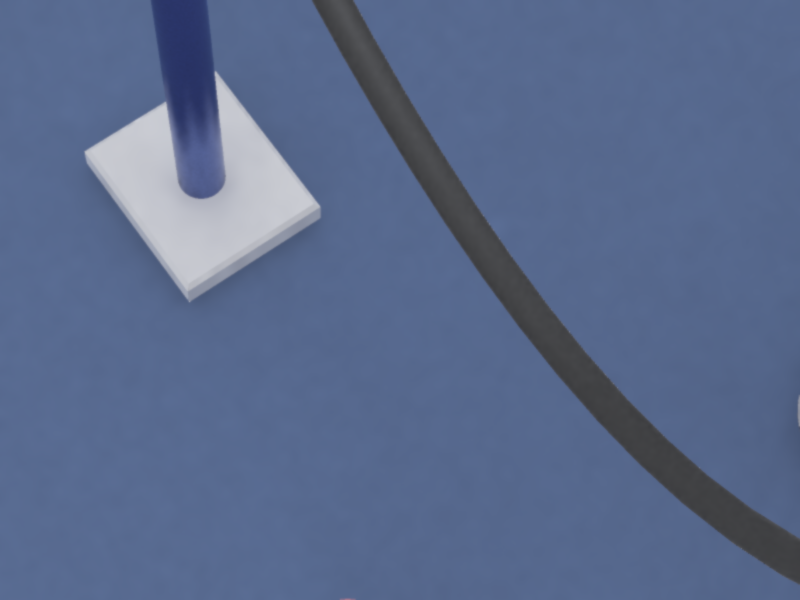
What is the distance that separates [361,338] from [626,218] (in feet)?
0.408

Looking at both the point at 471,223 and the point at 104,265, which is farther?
the point at 104,265

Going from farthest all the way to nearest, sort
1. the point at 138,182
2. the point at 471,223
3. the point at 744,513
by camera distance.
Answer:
1. the point at 138,182
2. the point at 471,223
3. the point at 744,513

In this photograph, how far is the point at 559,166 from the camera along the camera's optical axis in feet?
3.236

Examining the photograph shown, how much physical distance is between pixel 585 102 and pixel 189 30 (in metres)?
0.229

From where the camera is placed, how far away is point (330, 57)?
100.4 cm

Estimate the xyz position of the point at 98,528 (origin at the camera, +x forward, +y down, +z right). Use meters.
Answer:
(0.921, 0.091, -0.120)

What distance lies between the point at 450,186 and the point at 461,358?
280 mm

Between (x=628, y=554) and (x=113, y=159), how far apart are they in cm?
26.7

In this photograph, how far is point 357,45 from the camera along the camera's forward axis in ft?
2.202

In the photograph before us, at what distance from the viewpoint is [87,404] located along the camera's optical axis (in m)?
0.941

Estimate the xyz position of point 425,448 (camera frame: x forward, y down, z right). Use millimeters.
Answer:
(937, 60, 10)

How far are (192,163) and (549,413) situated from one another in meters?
0.176

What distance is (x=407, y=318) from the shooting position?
958mm

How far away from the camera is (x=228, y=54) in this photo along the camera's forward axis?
100.3cm

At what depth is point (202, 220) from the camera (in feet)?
3.138

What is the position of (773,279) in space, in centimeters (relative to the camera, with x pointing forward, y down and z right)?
(96.9, -0.9, 15.6)

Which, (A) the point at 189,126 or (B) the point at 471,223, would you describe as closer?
(B) the point at 471,223

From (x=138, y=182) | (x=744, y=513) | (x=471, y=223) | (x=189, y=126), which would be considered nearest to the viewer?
(x=744, y=513)

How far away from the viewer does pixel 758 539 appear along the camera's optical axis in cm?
60.8

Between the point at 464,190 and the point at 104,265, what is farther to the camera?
the point at 104,265

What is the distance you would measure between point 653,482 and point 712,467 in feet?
0.082

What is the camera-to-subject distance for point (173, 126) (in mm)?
906
